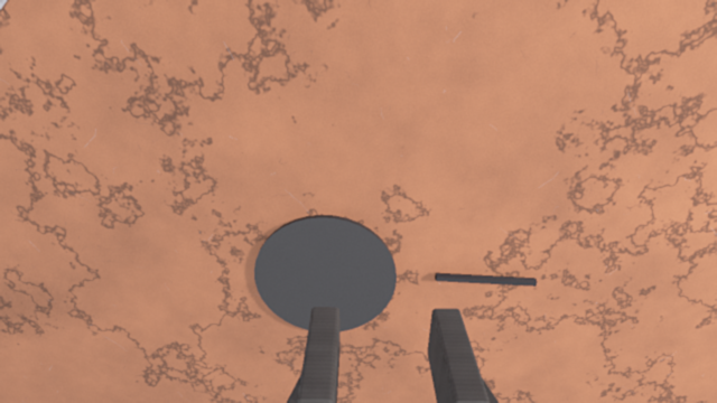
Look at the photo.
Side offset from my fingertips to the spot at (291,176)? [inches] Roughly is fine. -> 2 inches to the left
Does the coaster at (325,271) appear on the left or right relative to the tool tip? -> Left
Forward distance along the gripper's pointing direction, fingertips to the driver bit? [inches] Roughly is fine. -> Around 4 inches
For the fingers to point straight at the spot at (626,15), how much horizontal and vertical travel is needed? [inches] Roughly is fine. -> 5 inches to the right, 4 inches up
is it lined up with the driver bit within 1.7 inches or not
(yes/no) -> No
